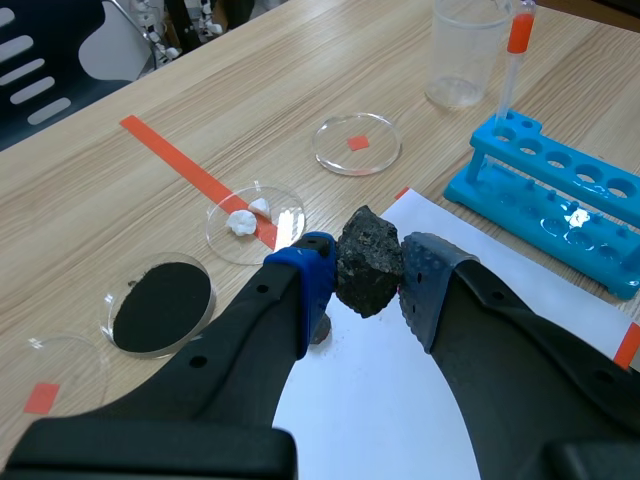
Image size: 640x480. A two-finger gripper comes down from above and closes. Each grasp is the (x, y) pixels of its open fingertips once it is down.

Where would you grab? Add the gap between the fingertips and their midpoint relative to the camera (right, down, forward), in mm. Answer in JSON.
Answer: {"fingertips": [[209, 217], [279, 236]], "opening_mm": 69, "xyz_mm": [-70, -18, 344]}

